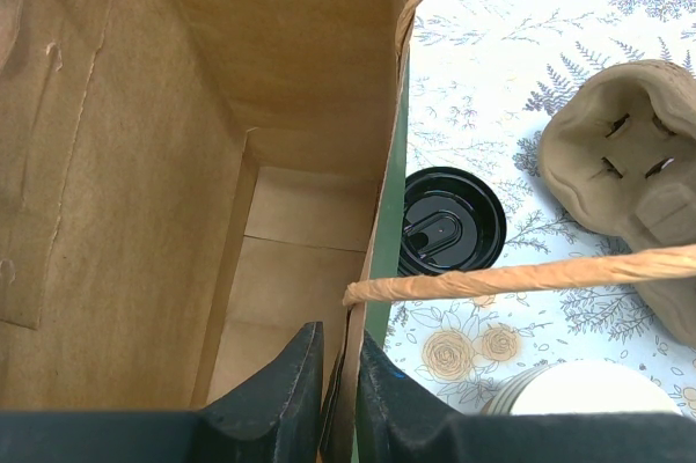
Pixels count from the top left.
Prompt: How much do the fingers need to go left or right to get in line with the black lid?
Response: right by 88 mm

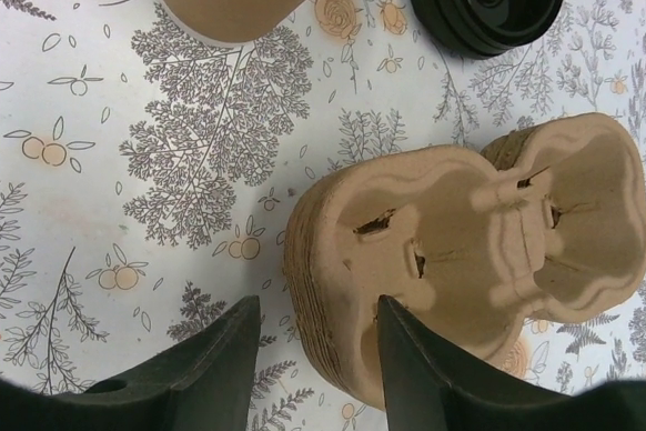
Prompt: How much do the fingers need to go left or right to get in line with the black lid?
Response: right by 92 mm

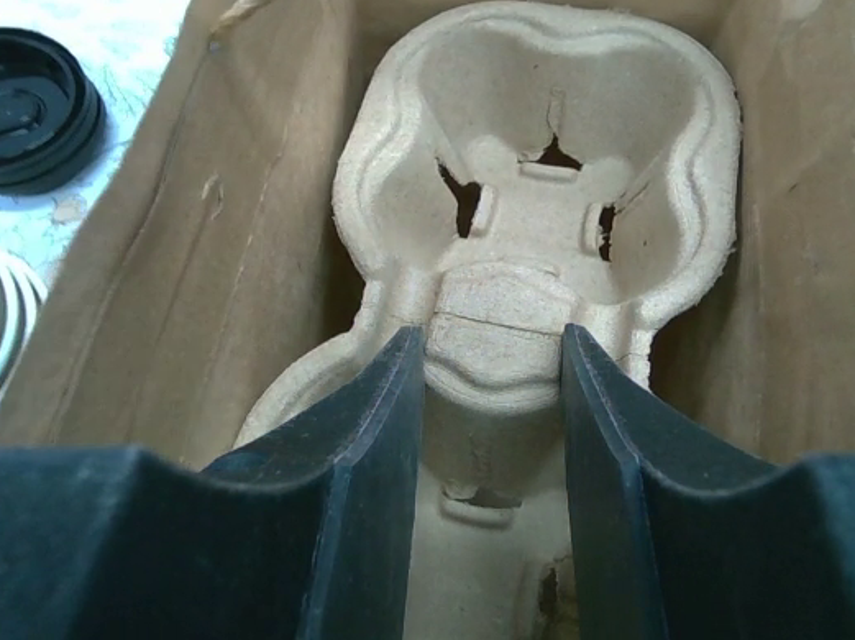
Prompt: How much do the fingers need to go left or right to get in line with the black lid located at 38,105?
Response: left by 260 mm

